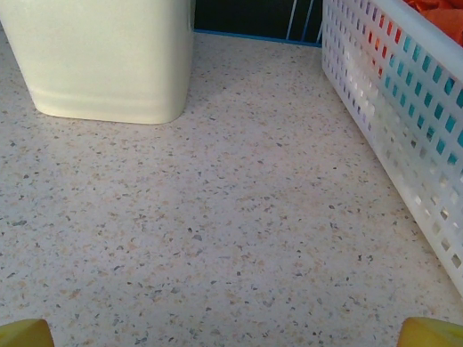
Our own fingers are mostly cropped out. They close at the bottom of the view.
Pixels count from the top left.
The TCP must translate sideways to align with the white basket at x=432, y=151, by 11.0 centimetres to the right.
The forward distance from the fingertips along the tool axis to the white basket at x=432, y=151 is 10.8 centimetres.
